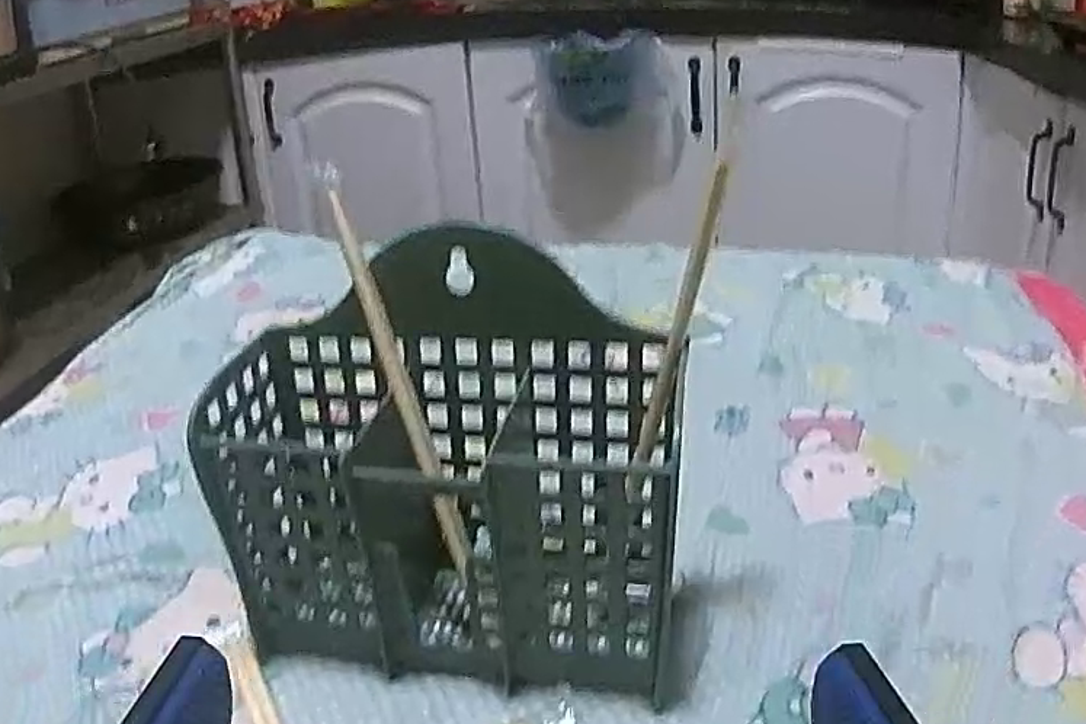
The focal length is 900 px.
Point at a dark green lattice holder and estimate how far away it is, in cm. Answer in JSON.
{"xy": [532, 384], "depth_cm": 34.7}
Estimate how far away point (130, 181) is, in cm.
147.0
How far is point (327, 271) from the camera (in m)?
0.760
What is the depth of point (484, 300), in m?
0.339
